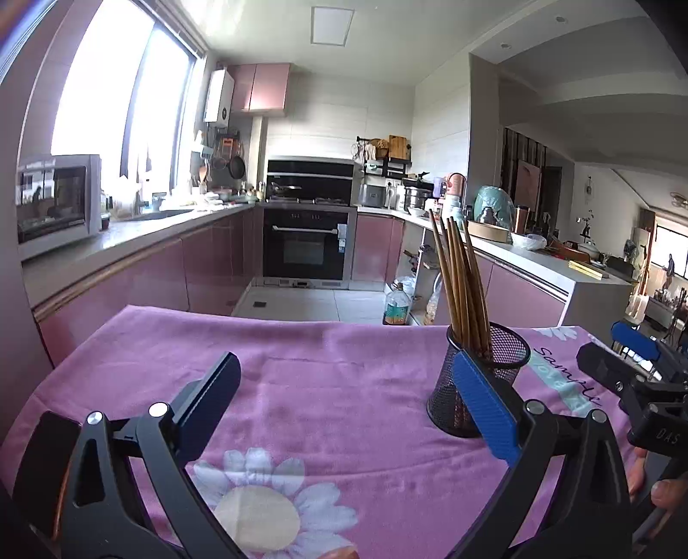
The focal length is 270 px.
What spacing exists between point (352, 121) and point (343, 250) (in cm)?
144.4

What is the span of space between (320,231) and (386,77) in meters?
1.847

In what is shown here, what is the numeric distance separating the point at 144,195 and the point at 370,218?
71.15 inches

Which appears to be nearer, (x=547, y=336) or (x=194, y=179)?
(x=547, y=336)

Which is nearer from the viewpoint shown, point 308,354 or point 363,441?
point 363,441

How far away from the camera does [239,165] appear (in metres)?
2.435

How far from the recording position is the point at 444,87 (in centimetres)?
174.3

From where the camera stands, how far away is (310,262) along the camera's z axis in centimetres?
240.2

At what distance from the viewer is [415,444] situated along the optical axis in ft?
0.668

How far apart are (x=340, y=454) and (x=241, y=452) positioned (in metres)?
0.085

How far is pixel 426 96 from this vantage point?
2127 millimetres

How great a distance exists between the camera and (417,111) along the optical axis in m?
2.404

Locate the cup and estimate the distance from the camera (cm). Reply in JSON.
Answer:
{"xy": [446, 406], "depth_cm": 22.2}

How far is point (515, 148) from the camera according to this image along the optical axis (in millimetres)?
2746

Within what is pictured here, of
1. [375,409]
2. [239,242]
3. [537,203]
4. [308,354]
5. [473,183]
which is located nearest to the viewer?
[375,409]

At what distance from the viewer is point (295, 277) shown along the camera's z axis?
2431mm

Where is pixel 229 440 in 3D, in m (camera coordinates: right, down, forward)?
(-0.102, 0.144, 0.184)

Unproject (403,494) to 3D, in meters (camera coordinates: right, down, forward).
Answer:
(0.046, 0.171, 0.151)
